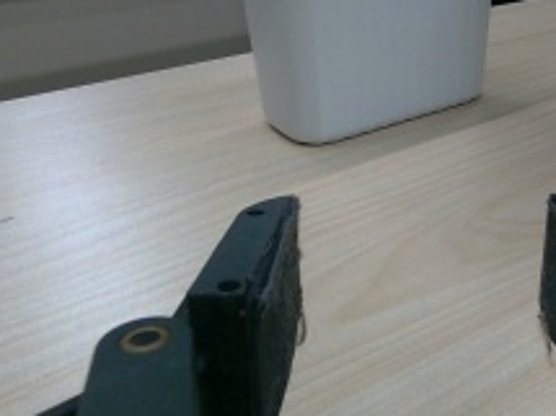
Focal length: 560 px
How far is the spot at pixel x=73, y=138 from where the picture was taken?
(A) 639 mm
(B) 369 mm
(B)
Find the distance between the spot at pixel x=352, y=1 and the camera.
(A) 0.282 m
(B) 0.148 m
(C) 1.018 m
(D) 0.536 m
(A)
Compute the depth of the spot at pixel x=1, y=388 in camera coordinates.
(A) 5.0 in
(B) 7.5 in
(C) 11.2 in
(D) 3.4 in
(B)
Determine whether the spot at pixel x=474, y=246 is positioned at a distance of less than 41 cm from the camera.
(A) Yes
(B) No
(A)
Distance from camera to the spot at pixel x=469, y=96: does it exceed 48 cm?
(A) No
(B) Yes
(A)
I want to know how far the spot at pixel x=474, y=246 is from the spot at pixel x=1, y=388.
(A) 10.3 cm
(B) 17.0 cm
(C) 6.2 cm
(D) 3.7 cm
(B)
